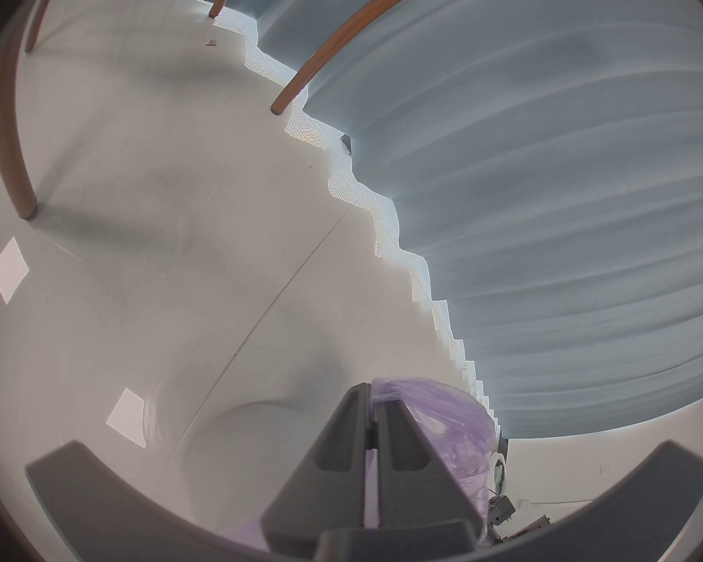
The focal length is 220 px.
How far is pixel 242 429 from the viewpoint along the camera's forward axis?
0.212 m

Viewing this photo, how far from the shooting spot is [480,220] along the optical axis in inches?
15.71

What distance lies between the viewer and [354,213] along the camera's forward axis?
0.461 metres

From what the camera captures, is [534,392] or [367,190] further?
[534,392]

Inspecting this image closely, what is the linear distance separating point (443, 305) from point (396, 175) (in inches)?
18.78

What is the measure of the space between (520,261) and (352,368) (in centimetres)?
49.3

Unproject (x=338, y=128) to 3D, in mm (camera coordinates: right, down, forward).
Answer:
(-33, -337, 415)

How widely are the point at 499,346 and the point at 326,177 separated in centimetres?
79.3

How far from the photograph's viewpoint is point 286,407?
26.4 cm

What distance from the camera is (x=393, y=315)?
1.628 feet

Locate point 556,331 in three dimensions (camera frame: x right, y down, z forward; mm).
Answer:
(669, 172, 518)

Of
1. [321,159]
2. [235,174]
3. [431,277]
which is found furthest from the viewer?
[431,277]

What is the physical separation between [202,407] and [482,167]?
2.023 feet

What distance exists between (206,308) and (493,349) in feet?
2.859

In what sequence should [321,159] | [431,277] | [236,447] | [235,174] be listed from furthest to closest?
[431,277] > [321,159] > [235,174] > [236,447]

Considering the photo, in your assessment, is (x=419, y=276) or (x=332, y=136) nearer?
(x=332, y=136)

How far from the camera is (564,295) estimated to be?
1.476 ft

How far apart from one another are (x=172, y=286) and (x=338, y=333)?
253mm

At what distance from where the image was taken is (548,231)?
39.0 centimetres

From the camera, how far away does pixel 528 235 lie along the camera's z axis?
42.1 cm

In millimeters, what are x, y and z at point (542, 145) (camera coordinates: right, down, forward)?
(398, -287, 301)

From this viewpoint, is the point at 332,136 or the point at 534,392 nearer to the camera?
the point at 332,136

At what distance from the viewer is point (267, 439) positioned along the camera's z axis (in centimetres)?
22.7
